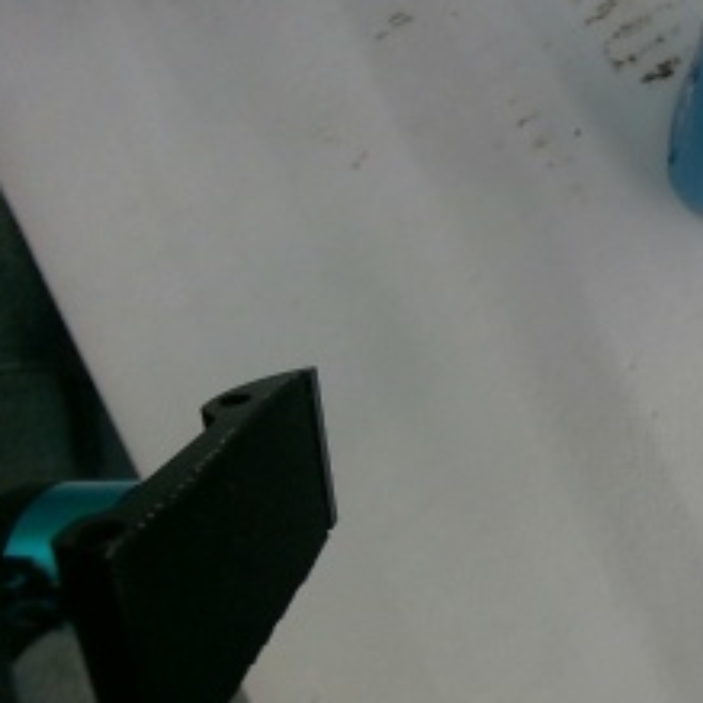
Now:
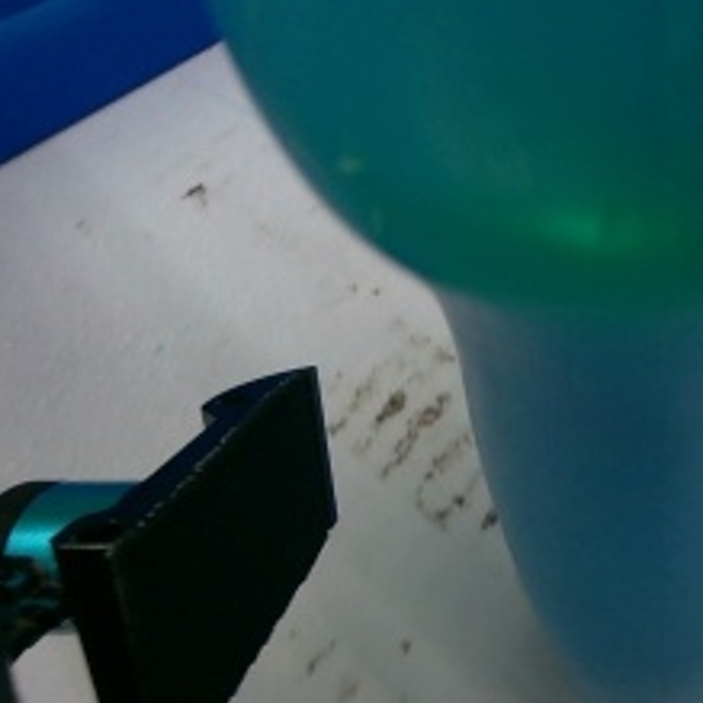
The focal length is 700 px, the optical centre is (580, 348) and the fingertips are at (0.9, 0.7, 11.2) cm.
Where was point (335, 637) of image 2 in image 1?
[539, 111]
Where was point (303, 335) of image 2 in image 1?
out of view
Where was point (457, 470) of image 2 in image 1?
[637, 37]
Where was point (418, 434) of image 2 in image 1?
[616, 4]
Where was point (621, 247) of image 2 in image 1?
out of view
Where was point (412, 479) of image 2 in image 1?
[604, 33]
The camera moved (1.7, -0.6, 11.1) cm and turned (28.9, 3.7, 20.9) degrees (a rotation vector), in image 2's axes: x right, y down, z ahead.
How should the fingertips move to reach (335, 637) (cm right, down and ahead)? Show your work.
Match in image 1: (539, 111)
Lens distortion: small
With the camera's turn undone = (539, 111) rotated by (-28.9, -3.7, -20.9) degrees = (479, 504)
Parallax in x = 479 − 335 = 144 px
Pixels from centre = 479 − 580 = -101 px
Depth = (focal length × move right − pixels from centre × move ahead) / parallax = (700 × 1.7 − (-101) × 11.1) / 144 = (1190 − (-1121.1)) / 144 = 2311.1 / 144 = 16.0 cm
Right of the camera = (x − centre x) × depth / focal length = (335 − 580) × 16.0 / 700 = -5.6 cm
Down from the camera = (y − centre y) × depth / focal length = (637 − 348) × 16.0 / 700 = 6.6 cm
Offset = (right, down, depth) − fingertips = (-5.6, 6.6, 16.0) − (0.9, 0.7, 11.2) = (-6.5, 5.9, 4.8) cm
Would closing now pinch that exact spot? no
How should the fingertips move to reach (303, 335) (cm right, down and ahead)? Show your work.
Match in image 1: out of view, so can't triangulate
Depth ≈ 21.4 cm
Right of the camera = (x − centre x) × depth / focal length = (303 − 580) × 21.4 / 700 = -8.5 cm
Down from the camera = (y − centre y) × depth / focal length = (335 − 348) × 21.4 / 700 = -0.4 cm
Offset = (right, down, depth) − fingertips = (-8.5, -0.4, 21.4) − (0.9, 0.7, 11.2) = (-9.4, -1.1, 10.2) cm
Would closing now pinch that exact spot? no
